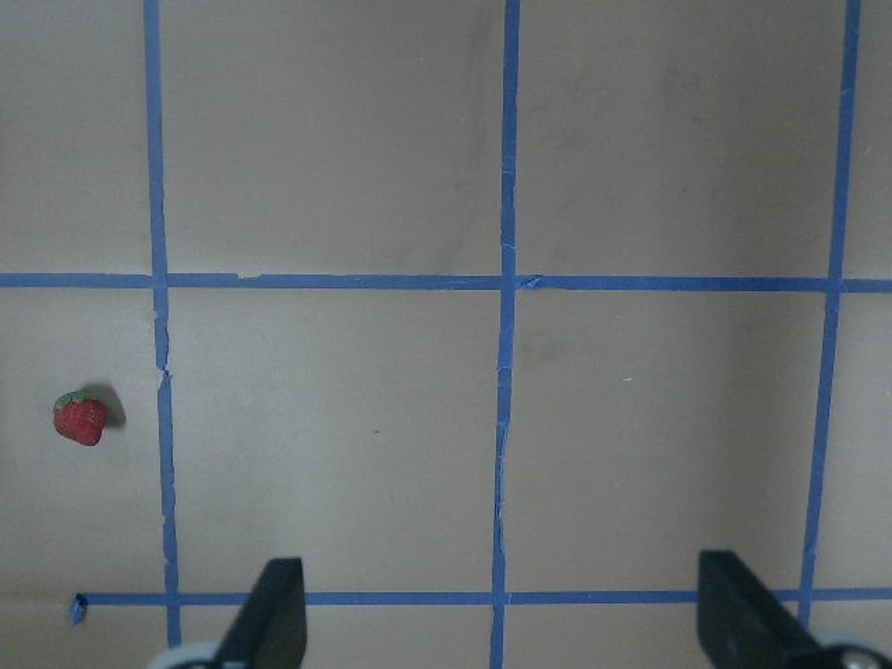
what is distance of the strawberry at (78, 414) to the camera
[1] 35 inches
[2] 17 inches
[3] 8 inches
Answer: 2
